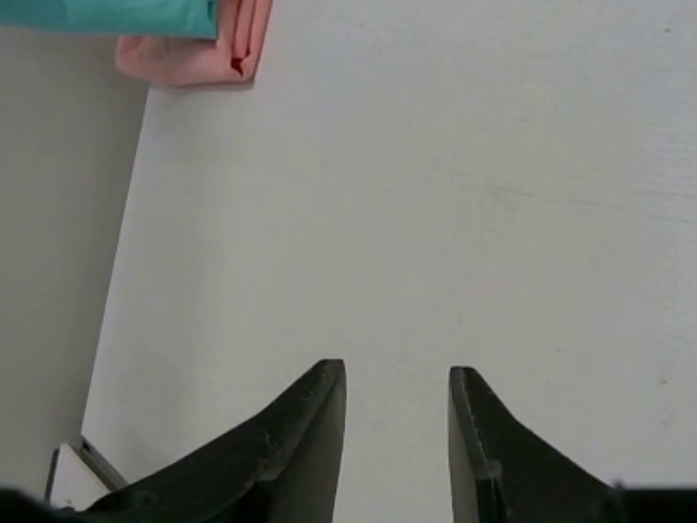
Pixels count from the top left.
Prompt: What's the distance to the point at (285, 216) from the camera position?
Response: About 61.0cm.

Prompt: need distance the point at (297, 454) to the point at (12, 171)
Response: About 82.7cm.

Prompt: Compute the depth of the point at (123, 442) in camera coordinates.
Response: About 79.3cm.

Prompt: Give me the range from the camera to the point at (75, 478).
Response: About 86.2cm.

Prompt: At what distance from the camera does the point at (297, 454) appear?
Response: About 9.8cm.

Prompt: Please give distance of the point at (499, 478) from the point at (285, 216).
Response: About 53.8cm.

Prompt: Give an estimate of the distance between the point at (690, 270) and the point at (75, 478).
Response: About 78.7cm.

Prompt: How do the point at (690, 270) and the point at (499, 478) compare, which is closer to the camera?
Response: The point at (499, 478).

